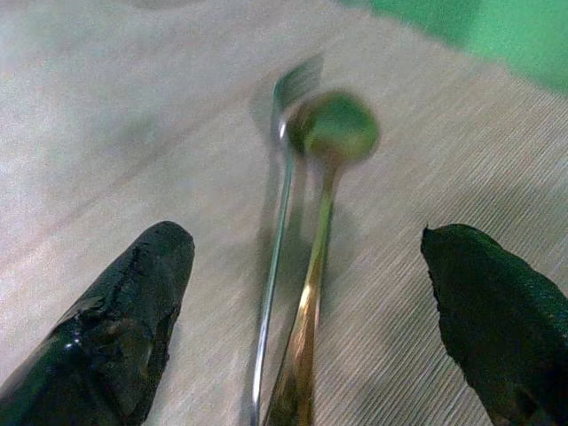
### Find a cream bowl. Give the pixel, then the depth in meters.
cream bowl not visible

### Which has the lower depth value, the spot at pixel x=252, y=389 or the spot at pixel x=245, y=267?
the spot at pixel x=252, y=389

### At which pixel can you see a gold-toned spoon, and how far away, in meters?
x=335, y=129, 0.184 m

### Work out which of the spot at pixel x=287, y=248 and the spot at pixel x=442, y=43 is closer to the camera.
the spot at pixel x=287, y=248

